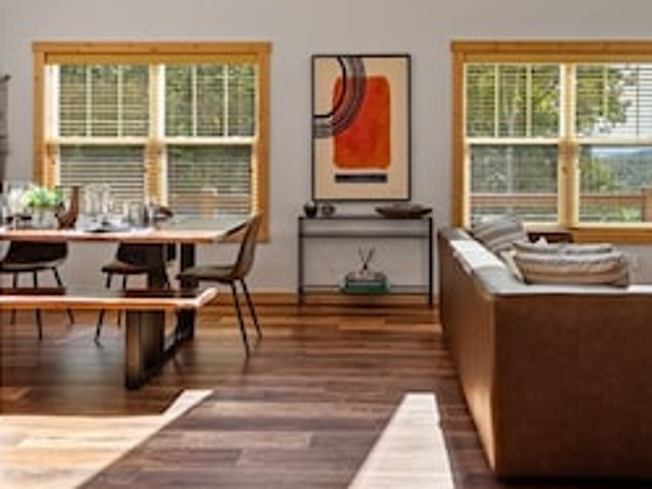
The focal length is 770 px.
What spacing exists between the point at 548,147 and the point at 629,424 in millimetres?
3843

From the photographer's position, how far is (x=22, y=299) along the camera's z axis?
434cm

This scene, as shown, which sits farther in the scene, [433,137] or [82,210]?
[433,137]

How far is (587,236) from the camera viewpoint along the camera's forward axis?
6.31 m

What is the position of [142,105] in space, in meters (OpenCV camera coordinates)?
(-1.54, -1.19, 6.46)

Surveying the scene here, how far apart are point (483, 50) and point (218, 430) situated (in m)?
4.01

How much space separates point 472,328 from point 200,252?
133 inches

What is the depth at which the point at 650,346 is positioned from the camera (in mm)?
2812

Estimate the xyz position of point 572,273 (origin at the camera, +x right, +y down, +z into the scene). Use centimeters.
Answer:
(95, 10, 298)

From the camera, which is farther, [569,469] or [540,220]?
[540,220]

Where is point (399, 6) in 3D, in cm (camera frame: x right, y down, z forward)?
(61, -198, 616)

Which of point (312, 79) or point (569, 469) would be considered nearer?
point (569, 469)

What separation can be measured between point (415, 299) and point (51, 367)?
2904 mm

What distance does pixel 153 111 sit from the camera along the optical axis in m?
6.45

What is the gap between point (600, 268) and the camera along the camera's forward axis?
2955 millimetres

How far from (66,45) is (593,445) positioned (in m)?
5.26

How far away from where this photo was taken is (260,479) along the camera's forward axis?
117 inches

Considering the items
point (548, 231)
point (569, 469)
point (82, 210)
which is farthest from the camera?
point (548, 231)

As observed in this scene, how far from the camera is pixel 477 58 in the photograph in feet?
20.3

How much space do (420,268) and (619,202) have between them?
1745 millimetres

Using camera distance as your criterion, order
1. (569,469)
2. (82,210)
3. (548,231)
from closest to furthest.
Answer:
(569,469), (82,210), (548,231)

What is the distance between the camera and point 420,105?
6249mm

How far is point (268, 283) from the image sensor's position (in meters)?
6.51
